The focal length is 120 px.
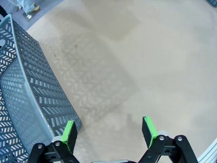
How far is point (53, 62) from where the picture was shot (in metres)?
0.283

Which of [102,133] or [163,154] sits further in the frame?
[102,133]

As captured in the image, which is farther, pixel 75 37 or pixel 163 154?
pixel 75 37

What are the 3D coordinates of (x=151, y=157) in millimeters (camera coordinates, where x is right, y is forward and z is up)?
(30, 70, -52)

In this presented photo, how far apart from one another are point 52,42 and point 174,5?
362mm

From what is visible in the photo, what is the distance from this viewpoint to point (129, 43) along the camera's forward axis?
0.265 metres

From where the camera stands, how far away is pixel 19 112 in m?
0.272

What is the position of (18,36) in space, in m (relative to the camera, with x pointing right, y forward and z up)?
(-0.177, 0.186, 0.090)

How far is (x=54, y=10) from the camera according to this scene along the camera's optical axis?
31.7 cm

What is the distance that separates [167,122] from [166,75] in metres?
0.100

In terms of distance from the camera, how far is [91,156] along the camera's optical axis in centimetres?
23.5

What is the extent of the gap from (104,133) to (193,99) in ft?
0.693

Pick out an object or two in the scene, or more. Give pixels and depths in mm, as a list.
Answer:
- grey basket [30,101]: 272 mm

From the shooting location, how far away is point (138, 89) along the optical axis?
246mm

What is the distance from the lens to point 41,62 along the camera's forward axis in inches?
9.58

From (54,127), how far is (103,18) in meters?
0.269

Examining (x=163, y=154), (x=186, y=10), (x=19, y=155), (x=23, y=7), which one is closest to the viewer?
(x=163, y=154)

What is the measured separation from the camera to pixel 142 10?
0.276 m
